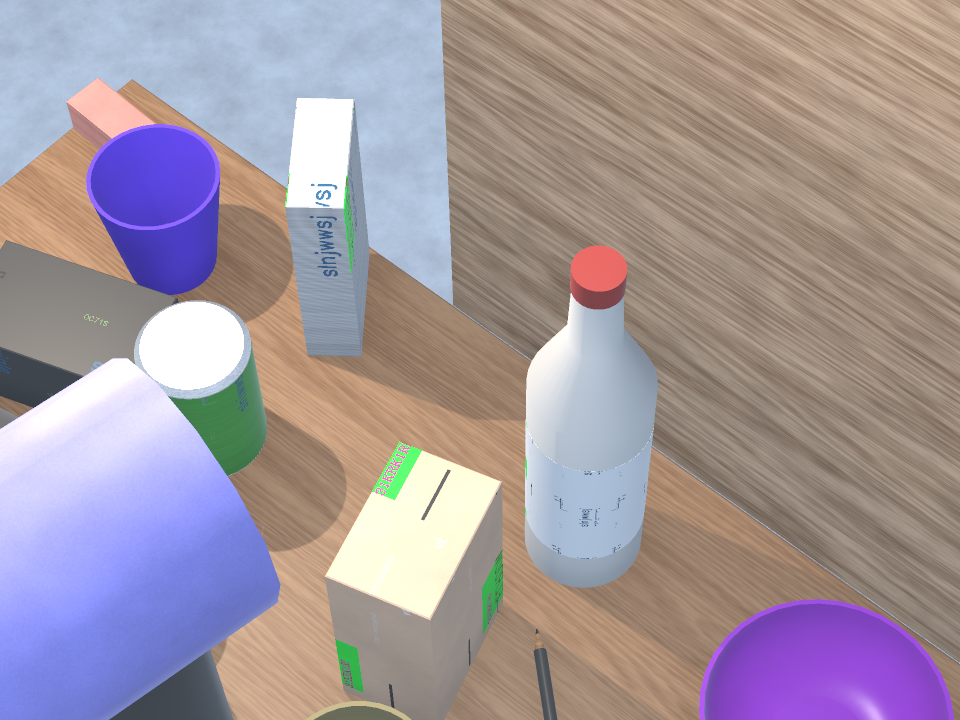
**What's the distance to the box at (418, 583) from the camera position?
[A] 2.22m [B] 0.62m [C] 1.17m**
[C]

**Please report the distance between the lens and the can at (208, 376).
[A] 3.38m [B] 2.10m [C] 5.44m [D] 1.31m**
[D]

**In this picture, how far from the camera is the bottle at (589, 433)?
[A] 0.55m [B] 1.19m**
[B]

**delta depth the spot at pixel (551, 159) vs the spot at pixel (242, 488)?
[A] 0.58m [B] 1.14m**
[A]

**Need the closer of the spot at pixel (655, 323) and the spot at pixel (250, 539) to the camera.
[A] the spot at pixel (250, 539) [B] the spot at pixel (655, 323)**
[A]

